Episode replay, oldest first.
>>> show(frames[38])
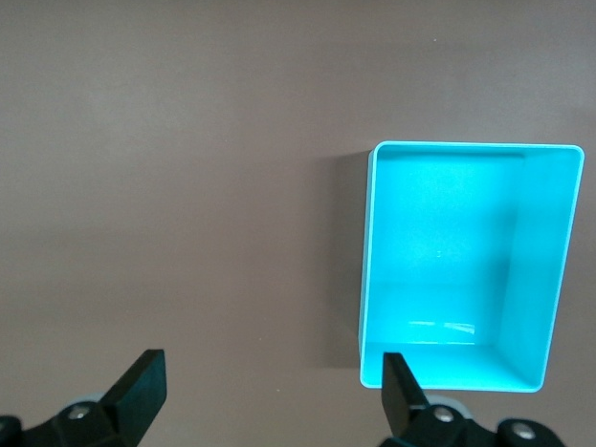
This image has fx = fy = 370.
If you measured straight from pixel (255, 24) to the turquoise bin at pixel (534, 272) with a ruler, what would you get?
~50.5 cm.
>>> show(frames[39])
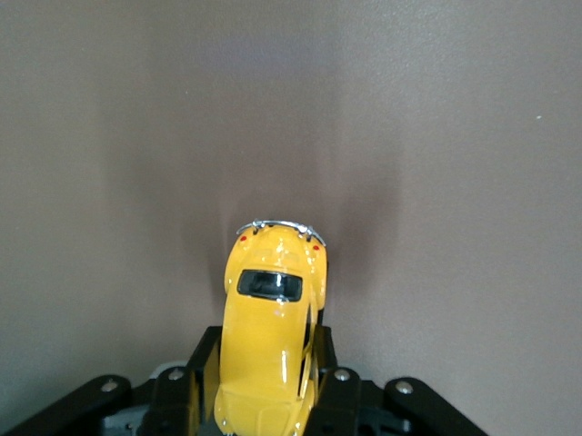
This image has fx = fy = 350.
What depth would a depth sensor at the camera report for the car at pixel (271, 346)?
~14.0 cm.
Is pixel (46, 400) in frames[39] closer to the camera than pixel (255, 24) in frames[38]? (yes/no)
Yes.
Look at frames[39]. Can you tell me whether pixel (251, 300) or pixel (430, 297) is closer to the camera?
Pixel (251, 300).
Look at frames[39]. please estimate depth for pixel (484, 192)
~15.8 cm.
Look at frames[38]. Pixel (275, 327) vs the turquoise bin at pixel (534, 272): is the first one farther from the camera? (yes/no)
Yes.
